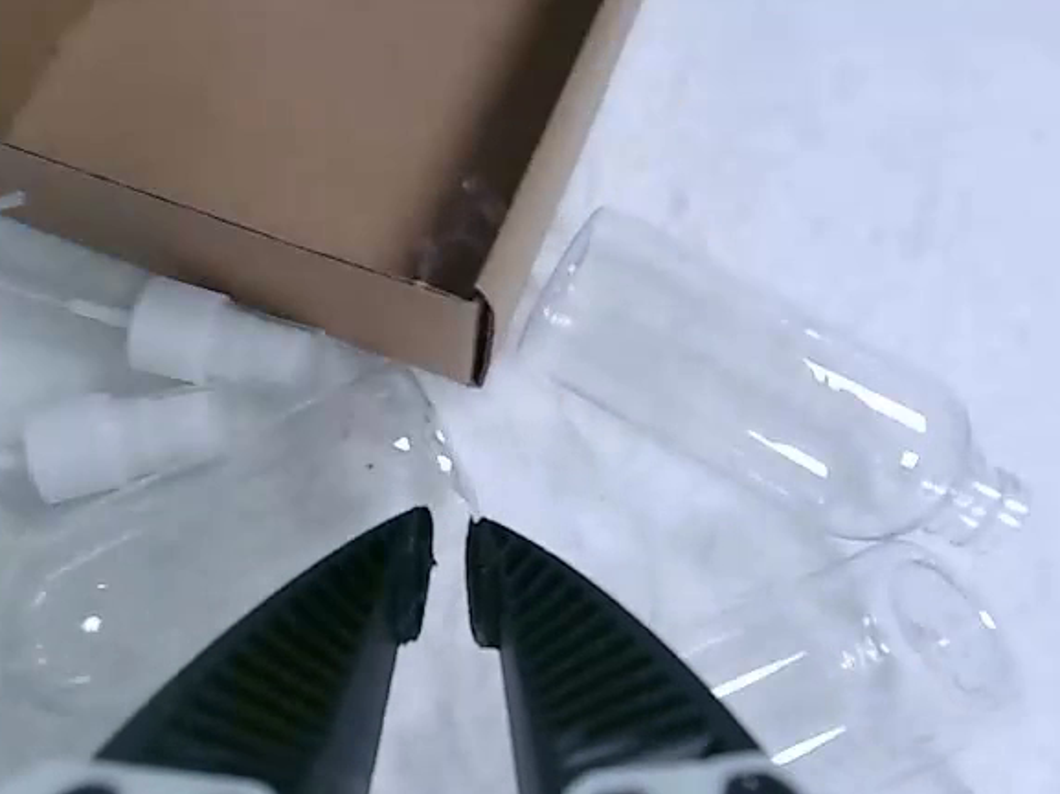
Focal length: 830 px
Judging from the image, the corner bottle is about 12.2 cm long.
